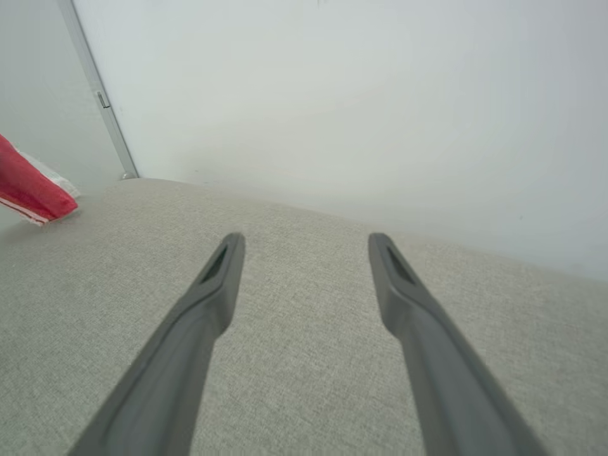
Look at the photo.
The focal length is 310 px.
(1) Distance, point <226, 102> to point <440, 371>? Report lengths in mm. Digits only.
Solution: 653
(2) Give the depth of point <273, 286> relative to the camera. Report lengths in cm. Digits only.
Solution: 28.9
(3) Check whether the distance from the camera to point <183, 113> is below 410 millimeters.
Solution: no
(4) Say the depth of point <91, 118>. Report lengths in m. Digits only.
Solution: 0.805
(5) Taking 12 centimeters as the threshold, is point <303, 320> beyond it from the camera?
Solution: yes
